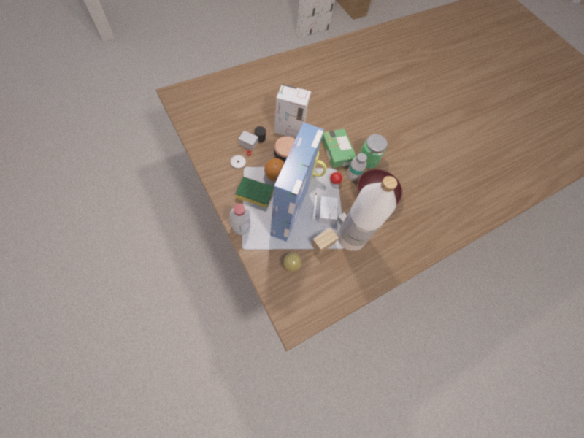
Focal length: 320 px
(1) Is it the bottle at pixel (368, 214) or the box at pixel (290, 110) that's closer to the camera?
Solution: the bottle
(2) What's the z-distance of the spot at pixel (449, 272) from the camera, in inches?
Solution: about 63.1 in
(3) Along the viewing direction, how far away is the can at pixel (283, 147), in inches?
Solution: about 40.6 in
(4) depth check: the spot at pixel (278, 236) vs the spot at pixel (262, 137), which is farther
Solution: the spot at pixel (262, 137)
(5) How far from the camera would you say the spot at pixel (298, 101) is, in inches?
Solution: about 37.7 in
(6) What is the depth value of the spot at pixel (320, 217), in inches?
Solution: about 36.9 in
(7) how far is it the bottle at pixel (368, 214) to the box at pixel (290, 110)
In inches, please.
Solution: about 17.6 in
